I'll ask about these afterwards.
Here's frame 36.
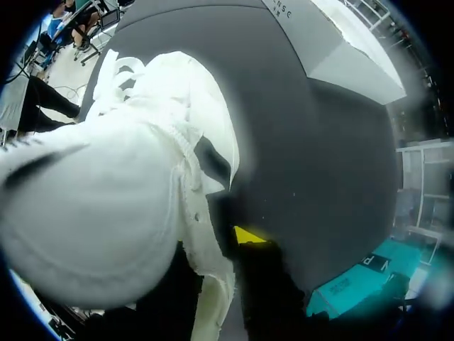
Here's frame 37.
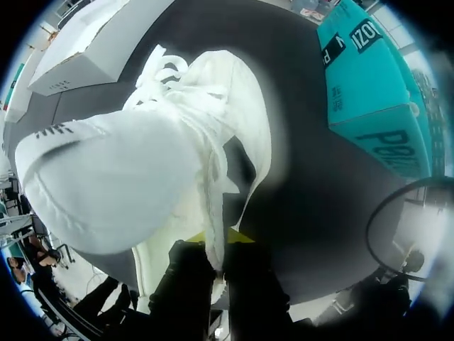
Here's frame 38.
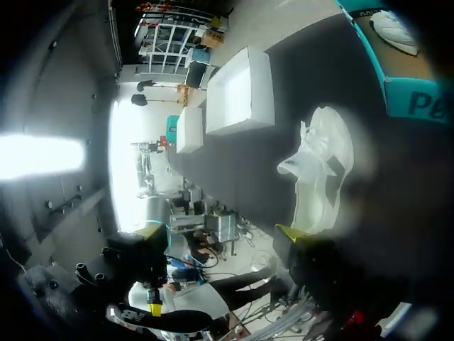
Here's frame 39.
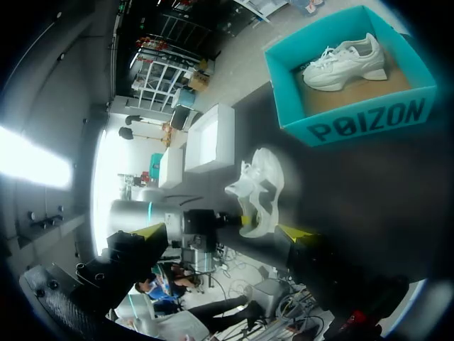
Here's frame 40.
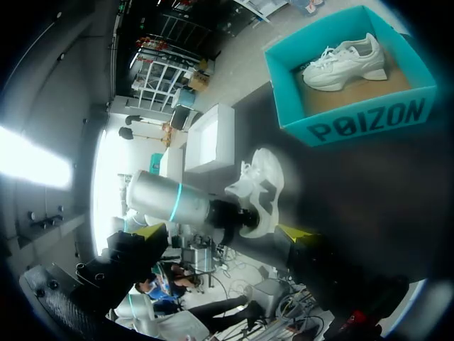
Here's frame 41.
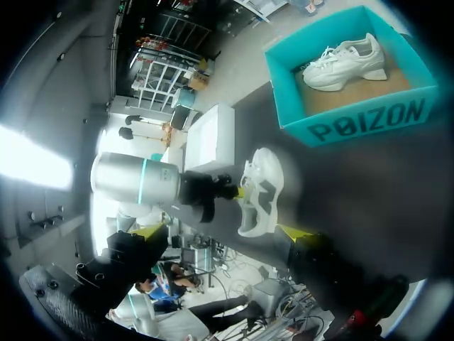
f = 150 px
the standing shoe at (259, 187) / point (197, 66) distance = 344 centimeters.
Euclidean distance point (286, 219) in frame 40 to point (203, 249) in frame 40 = 187 centimeters.
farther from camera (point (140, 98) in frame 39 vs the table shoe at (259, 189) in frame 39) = Point (140, 98) in frame 39.
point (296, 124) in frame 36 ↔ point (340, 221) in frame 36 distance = 16 centimeters.
